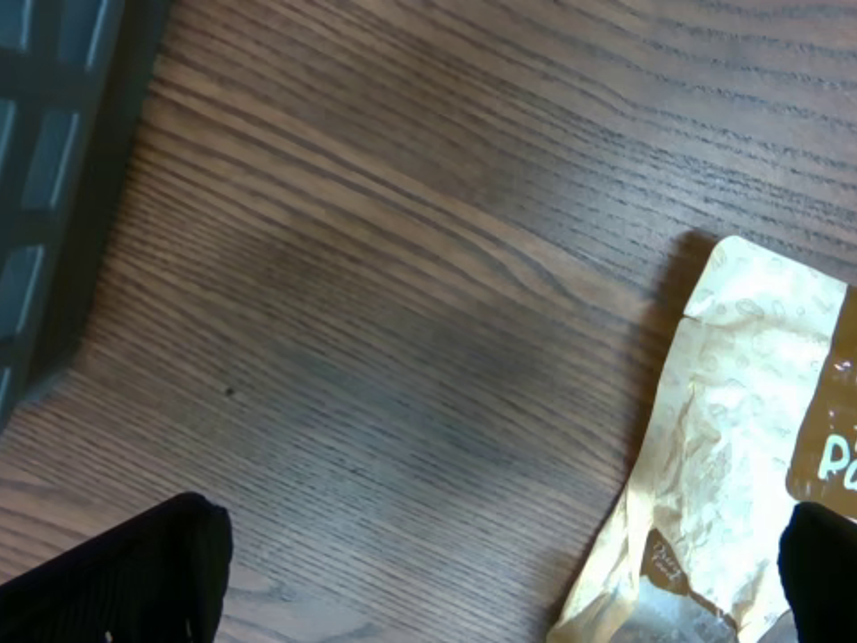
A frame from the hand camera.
Horizontally, the brown pouch is offset from the gripper to the right.
The gripper's remaining advance to be level with the brown pouch is 7.4 cm.
